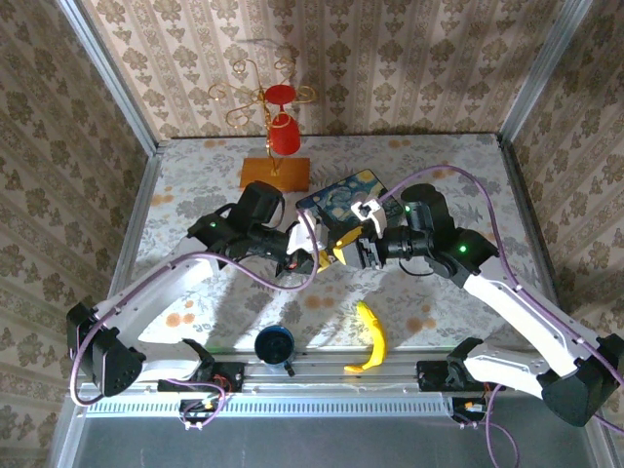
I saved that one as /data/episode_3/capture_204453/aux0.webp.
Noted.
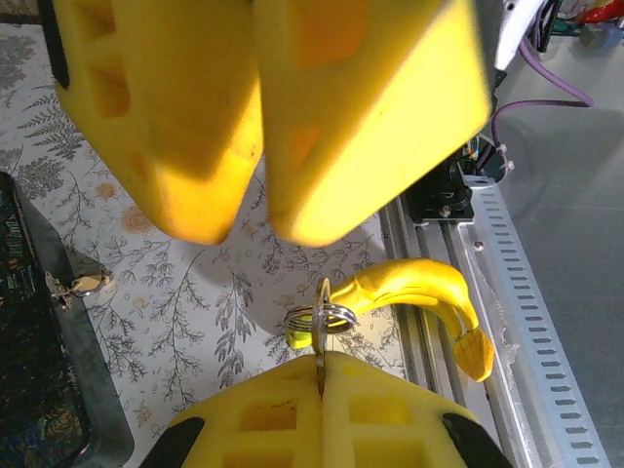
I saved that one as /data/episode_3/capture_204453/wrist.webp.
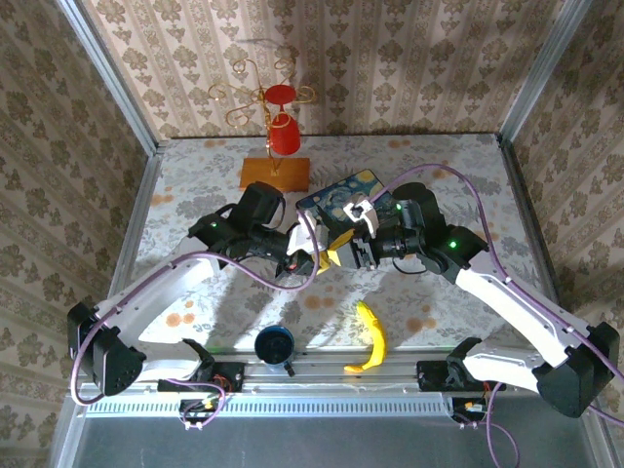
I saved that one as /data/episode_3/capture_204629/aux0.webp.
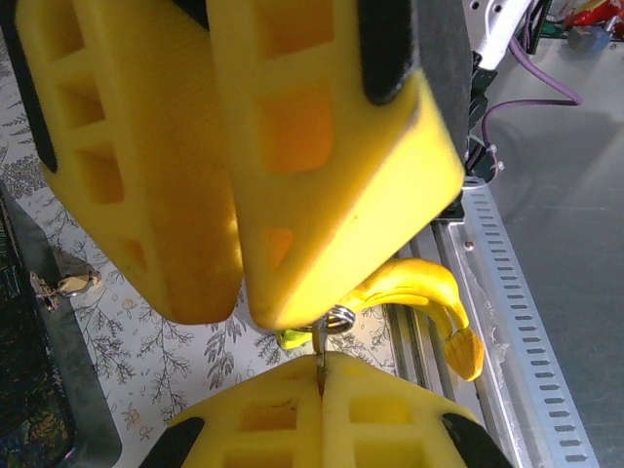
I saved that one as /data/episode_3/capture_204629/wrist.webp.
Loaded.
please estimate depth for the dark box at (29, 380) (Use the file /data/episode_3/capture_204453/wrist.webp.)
229 millimetres

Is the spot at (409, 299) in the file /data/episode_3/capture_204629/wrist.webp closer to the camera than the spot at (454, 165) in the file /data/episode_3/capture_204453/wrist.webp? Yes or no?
yes

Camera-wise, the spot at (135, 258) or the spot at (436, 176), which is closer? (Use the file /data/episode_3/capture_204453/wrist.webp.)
the spot at (135, 258)

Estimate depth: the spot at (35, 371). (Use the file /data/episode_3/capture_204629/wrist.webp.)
228 millimetres

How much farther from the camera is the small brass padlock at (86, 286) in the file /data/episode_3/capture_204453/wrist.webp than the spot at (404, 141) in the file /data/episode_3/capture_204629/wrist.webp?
287 millimetres

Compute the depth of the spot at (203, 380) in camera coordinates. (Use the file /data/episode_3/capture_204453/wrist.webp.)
317 millimetres

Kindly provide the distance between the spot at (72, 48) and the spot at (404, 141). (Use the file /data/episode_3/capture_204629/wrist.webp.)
59 millimetres

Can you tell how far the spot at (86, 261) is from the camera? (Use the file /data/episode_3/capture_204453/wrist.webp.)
365 millimetres

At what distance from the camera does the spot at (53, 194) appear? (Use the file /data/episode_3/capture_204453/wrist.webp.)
403 millimetres

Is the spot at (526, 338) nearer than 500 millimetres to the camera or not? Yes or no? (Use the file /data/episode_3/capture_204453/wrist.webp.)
yes

